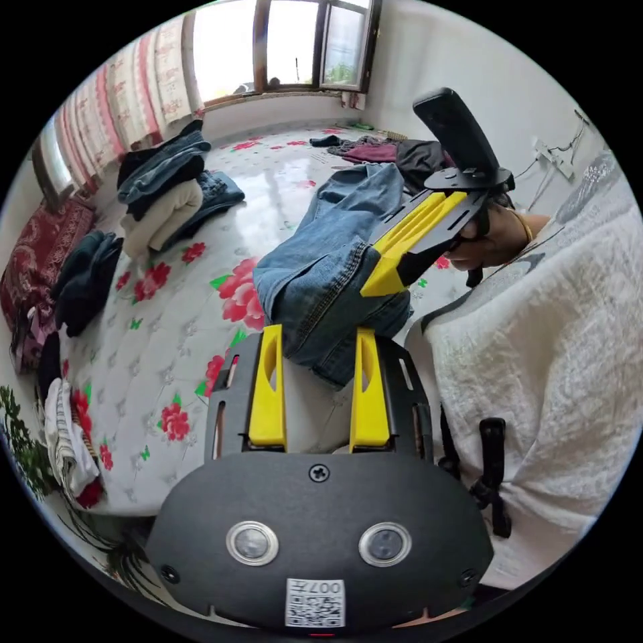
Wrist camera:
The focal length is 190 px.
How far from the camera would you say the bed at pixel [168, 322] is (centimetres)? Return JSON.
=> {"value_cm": 34.8}
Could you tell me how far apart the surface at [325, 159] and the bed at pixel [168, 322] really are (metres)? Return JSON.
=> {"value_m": 0.965}
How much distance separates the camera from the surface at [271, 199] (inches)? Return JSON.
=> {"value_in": 21.0}
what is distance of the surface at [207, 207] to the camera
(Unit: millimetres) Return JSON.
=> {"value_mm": 466}
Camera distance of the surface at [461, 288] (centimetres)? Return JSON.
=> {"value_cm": 41.9}
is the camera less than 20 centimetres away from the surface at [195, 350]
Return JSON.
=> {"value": false}
